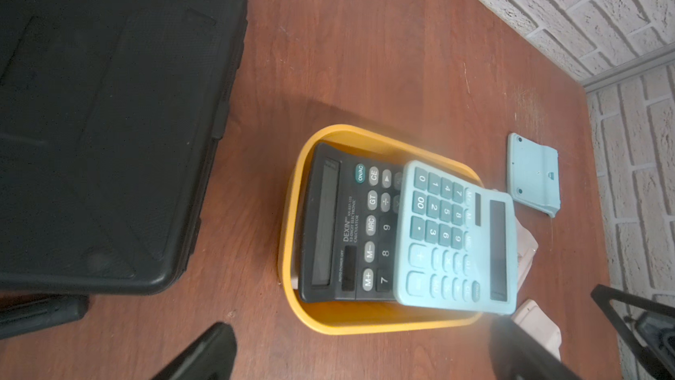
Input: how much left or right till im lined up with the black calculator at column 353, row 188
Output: left: 1.0 centimetres
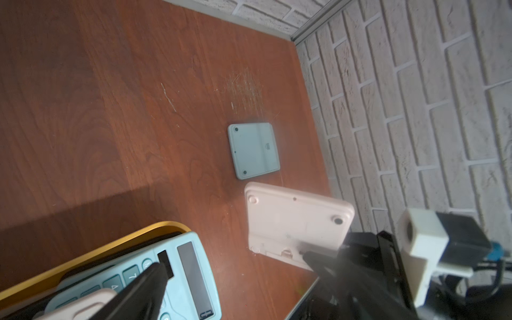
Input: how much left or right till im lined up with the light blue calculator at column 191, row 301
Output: left: 7.9 centimetres
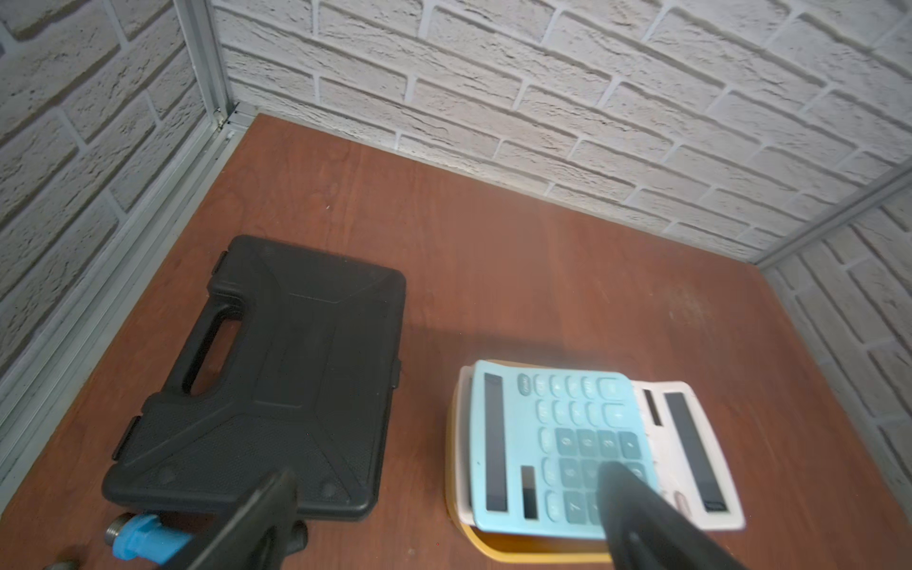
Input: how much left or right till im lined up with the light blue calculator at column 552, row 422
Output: right: 9.0 centimetres
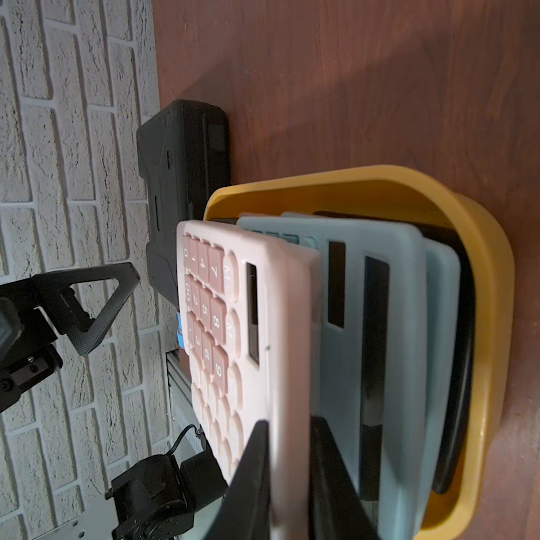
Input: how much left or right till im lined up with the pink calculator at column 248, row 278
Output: left: 1.6 centimetres
